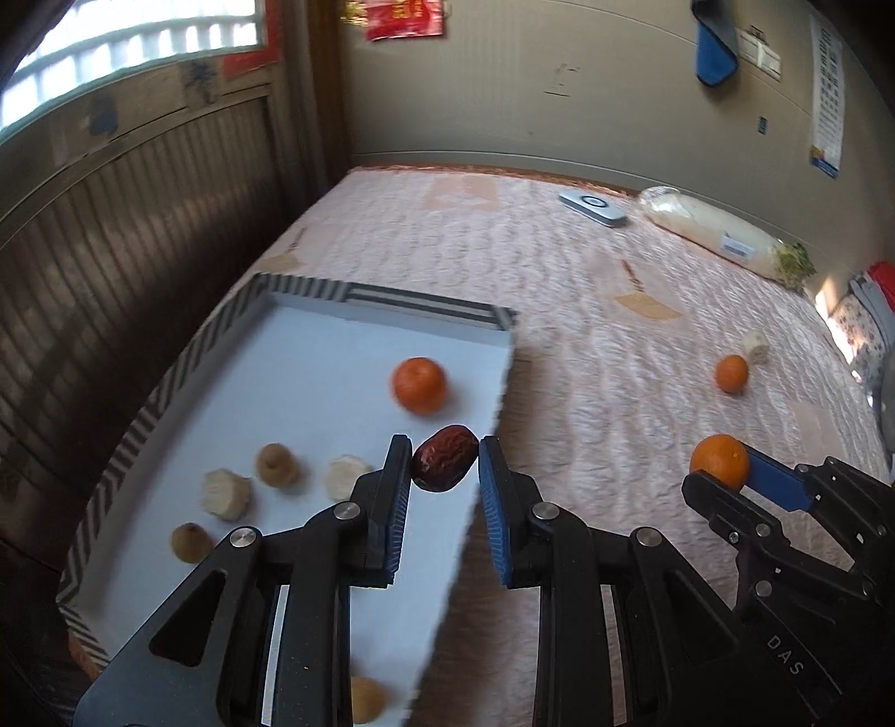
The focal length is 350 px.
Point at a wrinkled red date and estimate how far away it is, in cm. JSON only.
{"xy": [445, 465], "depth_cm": 11.0}
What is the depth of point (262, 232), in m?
0.512
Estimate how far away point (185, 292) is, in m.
0.359
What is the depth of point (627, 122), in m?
0.542
